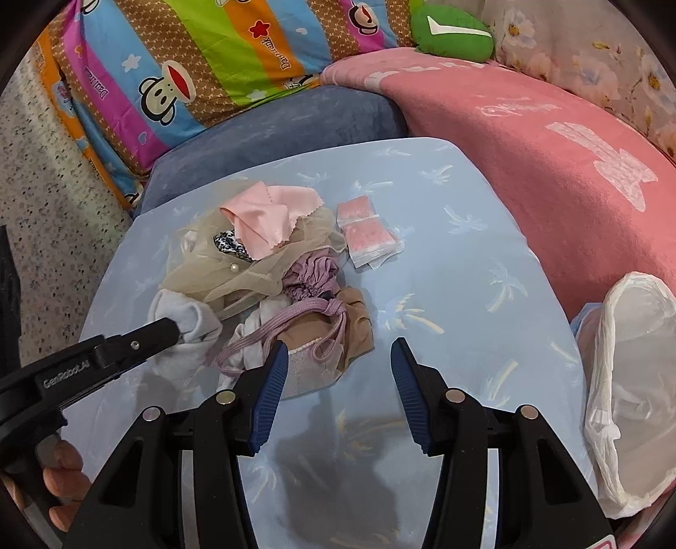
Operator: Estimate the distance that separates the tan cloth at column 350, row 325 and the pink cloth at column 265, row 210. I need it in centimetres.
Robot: 9.8
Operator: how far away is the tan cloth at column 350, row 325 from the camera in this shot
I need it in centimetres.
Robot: 17.9
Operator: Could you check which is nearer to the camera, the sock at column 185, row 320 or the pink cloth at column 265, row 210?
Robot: sock
